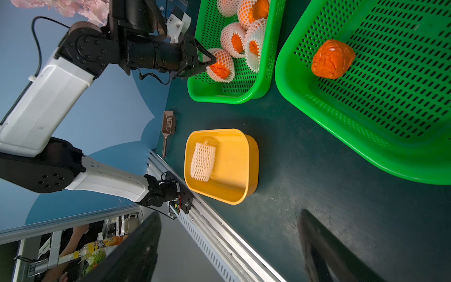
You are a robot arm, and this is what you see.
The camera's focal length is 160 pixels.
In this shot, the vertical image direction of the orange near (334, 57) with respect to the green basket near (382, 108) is up.
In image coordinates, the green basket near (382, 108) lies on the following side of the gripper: right.
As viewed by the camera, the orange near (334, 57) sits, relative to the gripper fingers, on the right.
